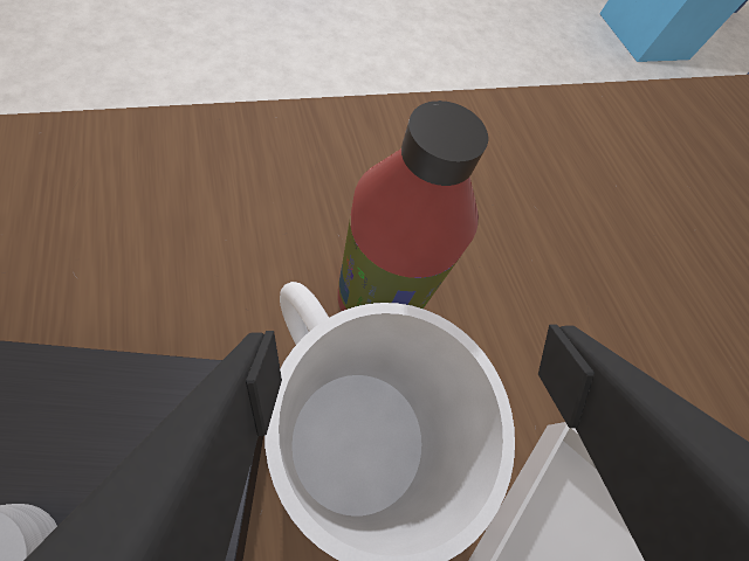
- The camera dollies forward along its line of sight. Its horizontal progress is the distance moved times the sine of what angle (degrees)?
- 27 deg.
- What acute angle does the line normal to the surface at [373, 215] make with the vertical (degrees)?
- 61 deg.
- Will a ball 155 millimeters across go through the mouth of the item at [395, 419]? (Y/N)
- N.
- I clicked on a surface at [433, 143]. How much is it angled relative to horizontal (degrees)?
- 0 deg.
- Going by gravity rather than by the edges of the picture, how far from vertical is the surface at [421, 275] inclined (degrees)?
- 0 deg.
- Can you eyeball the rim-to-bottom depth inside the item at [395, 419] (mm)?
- 108 millimeters.
